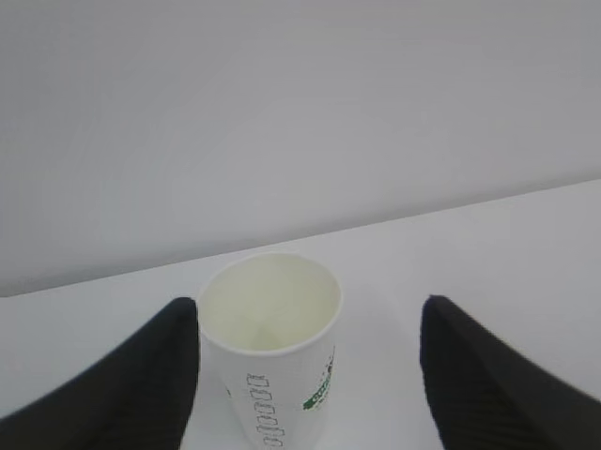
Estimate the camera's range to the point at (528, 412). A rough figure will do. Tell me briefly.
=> The depth is 7 centimetres.
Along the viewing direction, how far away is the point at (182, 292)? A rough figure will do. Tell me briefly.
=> The camera is 49 centimetres from the point at (182, 292).
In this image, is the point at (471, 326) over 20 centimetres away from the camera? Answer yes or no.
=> No
